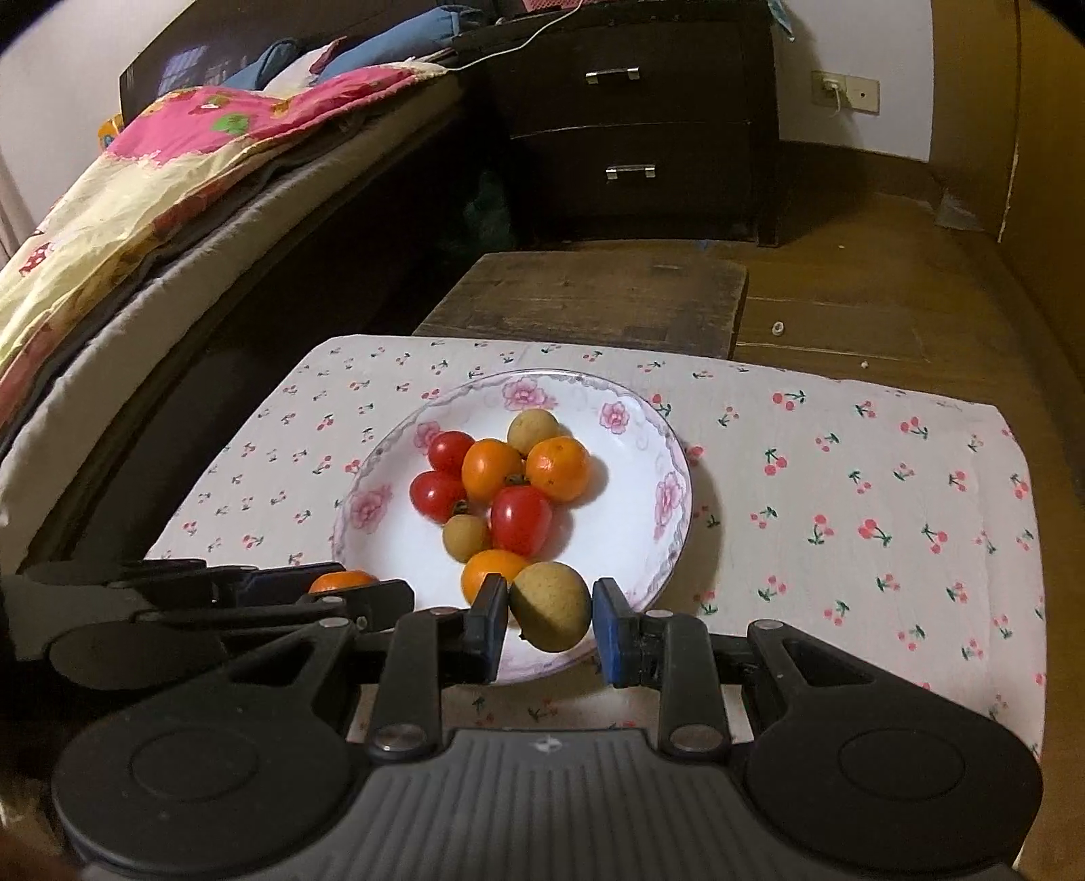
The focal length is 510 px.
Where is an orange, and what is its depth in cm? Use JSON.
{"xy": [559, 463], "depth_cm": 25.5}
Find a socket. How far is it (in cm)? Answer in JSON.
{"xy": [860, 93], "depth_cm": 77.3}
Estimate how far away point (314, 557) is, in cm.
29.3
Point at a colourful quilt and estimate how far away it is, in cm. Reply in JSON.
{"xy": [201, 139], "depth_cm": 51.1}
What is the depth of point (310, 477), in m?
0.339
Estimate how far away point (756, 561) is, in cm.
22.9
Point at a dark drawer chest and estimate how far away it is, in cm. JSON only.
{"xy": [635, 114], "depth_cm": 72.6}
